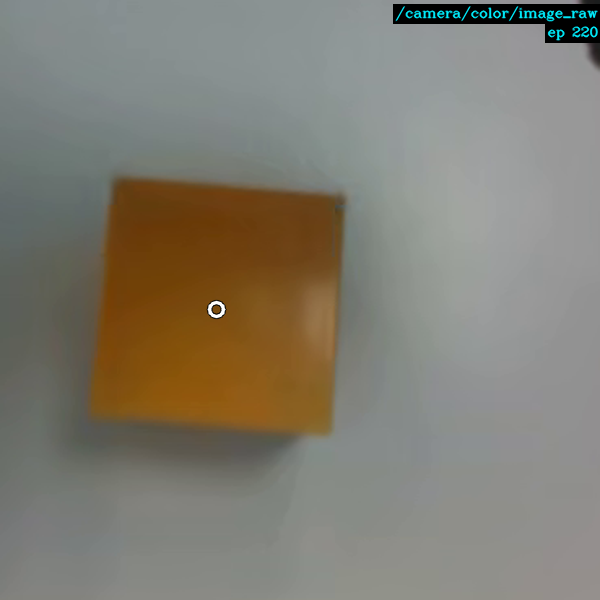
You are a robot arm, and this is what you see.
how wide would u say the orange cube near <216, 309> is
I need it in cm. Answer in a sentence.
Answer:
Side to side, the width of the orange cube near <216, 309> is about 3.8 cm.
